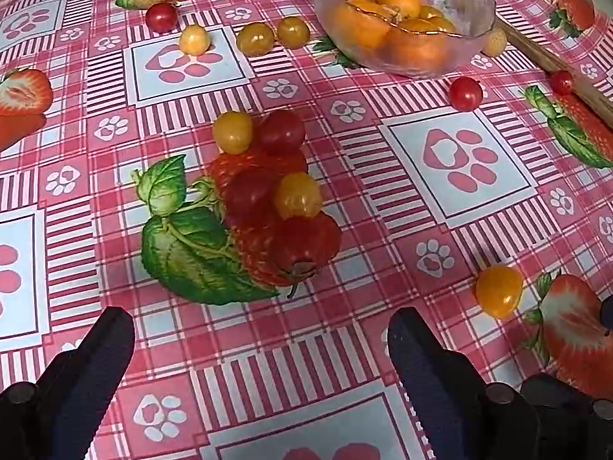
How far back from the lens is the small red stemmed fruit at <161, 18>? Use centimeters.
24.6

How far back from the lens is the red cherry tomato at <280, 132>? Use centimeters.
18.2

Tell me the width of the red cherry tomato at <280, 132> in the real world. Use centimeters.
2.2

